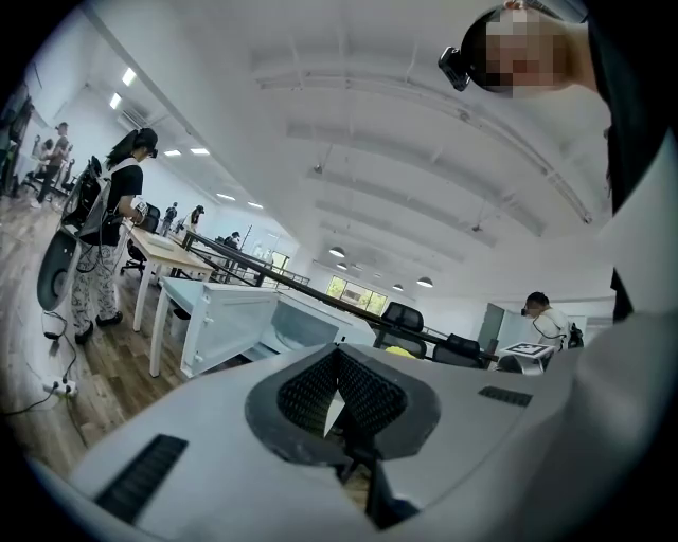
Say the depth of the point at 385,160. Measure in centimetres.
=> 276 centimetres
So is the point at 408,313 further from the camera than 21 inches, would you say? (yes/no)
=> yes
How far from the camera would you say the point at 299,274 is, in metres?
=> 5.55 metres
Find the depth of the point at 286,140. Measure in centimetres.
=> 273 centimetres
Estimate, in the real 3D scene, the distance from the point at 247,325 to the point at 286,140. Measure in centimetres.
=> 373 centimetres
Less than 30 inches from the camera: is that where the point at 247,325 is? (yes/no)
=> yes
